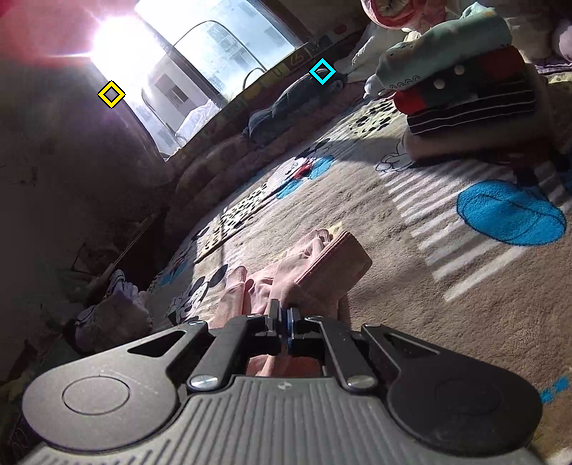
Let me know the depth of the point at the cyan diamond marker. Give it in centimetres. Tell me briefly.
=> Depth: 107cm.
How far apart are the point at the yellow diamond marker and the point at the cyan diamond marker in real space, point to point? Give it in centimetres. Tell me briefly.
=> That's roughly 154cm.
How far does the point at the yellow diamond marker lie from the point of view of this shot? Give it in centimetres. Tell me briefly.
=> 145cm or so.
